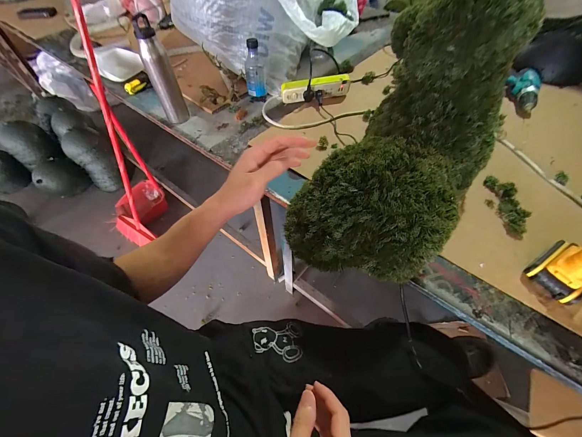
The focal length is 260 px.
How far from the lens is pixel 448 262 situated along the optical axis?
48.3cm

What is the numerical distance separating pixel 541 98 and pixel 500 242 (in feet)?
1.797

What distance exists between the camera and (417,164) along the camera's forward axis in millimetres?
381

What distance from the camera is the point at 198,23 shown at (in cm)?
81.3

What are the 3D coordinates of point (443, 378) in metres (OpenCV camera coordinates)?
(0.255, 0.268, 0.437)

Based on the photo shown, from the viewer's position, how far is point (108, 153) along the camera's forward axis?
1.530 metres

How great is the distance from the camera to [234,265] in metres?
1.335

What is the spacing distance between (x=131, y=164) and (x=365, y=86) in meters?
1.522

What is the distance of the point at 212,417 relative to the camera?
304 mm

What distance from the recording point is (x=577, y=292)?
0.413m

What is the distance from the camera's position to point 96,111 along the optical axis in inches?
87.17

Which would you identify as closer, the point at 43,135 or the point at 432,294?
the point at 432,294

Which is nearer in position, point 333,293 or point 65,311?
point 65,311

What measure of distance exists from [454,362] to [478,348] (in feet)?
1.487

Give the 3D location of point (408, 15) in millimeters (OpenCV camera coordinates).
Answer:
(218, -377, 483)

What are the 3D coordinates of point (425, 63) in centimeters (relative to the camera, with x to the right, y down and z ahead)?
(21.6, -25.0, 41.8)

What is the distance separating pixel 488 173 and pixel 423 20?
0.363 metres

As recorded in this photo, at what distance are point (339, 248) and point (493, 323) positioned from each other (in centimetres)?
28.1

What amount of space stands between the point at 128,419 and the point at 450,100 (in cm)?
59.5

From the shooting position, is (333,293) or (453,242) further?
(333,293)

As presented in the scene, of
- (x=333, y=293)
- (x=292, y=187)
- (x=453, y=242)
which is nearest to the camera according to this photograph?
(x=453, y=242)

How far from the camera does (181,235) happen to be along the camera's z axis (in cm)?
39.1

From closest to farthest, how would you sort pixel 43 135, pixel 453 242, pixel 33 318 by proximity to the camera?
1. pixel 33 318
2. pixel 453 242
3. pixel 43 135
